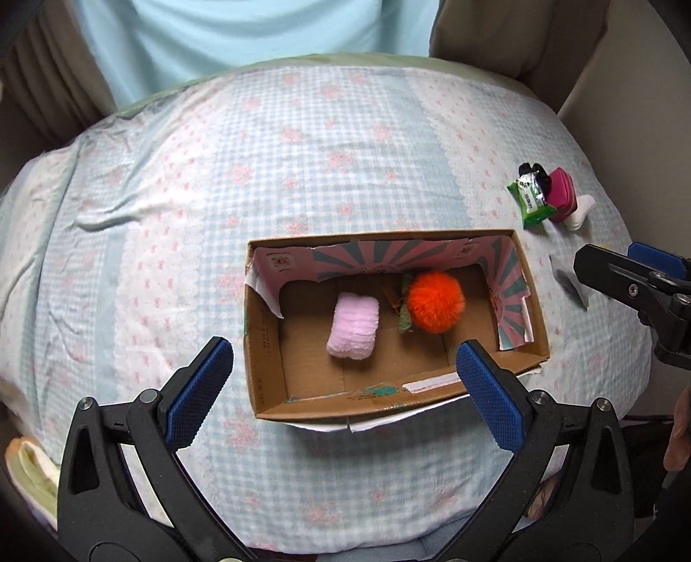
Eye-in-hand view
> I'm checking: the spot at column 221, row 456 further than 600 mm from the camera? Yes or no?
No
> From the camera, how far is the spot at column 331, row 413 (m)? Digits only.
0.204
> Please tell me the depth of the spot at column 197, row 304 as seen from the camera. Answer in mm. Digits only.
333
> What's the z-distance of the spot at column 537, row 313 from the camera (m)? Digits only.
0.249
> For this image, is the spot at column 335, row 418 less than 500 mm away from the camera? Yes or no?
Yes
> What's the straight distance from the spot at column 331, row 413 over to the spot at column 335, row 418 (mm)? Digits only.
8
